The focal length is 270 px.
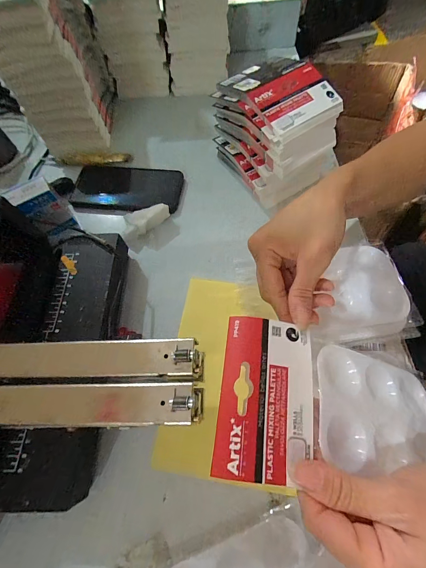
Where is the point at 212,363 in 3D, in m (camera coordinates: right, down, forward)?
(0.000, 0.086, 0.308)

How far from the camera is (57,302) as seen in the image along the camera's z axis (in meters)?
0.299

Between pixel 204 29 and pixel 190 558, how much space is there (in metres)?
0.670

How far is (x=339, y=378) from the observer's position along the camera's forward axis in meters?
0.207

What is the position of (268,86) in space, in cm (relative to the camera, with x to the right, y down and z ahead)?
(6.6, -23.4, 30.3)

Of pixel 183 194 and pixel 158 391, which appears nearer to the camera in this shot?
pixel 158 391

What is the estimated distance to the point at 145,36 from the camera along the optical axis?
421 millimetres

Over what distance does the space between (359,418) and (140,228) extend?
1.031 feet

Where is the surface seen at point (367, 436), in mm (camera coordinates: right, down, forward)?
(110, 107, 199)

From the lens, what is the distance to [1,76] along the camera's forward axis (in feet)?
1.175

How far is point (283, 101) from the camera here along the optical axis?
0.975 ft

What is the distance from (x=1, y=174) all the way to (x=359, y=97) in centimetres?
90.0

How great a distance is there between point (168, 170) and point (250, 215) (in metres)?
0.150

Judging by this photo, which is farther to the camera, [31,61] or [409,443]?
[31,61]

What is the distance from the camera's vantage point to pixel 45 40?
1.109ft

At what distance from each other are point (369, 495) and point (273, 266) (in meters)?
0.148

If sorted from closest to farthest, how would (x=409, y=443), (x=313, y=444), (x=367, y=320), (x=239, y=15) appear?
1. (x=313, y=444)
2. (x=409, y=443)
3. (x=367, y=320)
4. (x=239, y=15)

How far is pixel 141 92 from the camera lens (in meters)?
0.505

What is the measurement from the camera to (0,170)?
44.9 cm

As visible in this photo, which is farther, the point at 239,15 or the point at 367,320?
the point at 239,15

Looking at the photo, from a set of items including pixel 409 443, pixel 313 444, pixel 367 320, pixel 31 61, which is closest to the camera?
pixel 313 444

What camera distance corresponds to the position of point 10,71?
0.353 m

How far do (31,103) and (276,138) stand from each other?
0.366 metres
